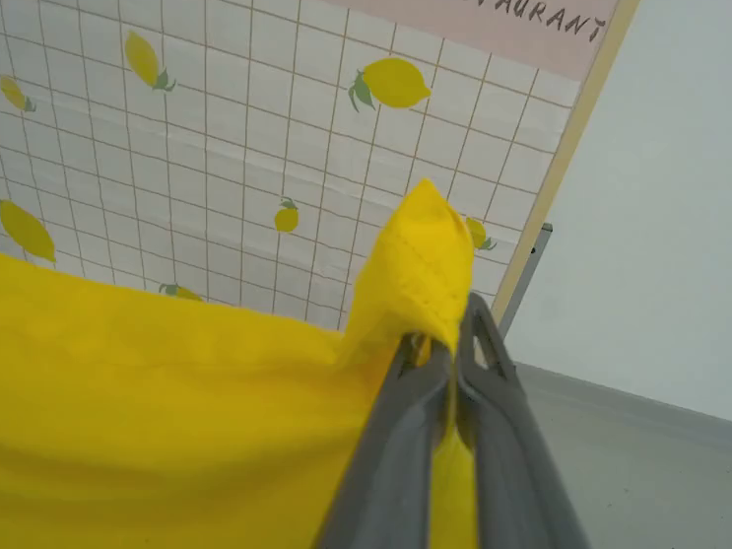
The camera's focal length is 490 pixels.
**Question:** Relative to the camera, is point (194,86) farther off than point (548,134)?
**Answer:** Yep

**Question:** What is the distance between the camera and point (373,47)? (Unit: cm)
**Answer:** ~49.0 cm

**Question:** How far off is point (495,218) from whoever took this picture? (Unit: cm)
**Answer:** ~55.5 cm

